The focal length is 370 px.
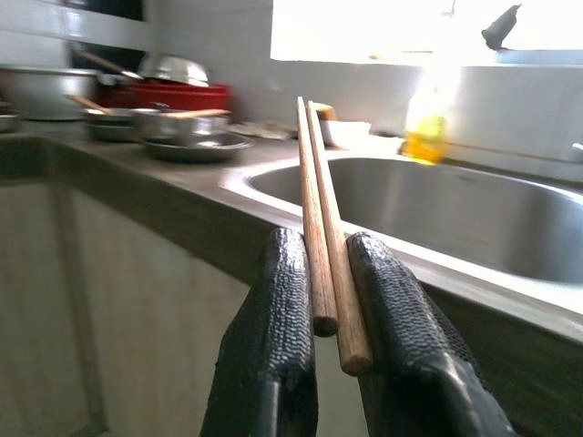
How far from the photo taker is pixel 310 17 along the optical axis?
97.5 cm

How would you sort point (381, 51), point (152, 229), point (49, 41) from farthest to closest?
point (49, 41), point (381, 51), point (152, 229)

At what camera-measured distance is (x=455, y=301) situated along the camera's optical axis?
23.9cm

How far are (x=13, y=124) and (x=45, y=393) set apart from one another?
1.967 ft

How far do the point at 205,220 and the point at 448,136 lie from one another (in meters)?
0.56

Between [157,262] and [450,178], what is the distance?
53.5 cm

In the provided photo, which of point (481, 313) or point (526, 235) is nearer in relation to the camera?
point (481, 313)

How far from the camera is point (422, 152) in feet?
2.35

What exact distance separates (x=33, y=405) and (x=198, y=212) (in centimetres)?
77.0

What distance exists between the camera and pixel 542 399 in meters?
0.22

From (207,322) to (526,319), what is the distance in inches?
14.83

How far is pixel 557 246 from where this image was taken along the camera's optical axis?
55.6 cm

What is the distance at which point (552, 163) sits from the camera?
0.64m

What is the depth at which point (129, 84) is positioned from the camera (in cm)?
92.5

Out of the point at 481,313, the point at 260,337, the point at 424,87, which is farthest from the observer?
the point at 424,87

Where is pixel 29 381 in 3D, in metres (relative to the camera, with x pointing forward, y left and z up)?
(0.816, 0.583, -0.370)

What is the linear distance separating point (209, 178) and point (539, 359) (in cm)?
38.0

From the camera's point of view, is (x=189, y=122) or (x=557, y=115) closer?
(x=189, y=122)

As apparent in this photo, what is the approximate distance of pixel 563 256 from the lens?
0.54 metres

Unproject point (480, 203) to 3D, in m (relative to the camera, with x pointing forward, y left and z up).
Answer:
(0.662, -0.337, 0.020)

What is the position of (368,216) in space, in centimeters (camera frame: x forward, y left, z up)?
(75.3, -15.4, -0.3)

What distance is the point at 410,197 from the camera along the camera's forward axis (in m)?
0.73

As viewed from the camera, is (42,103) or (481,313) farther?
(42,103)
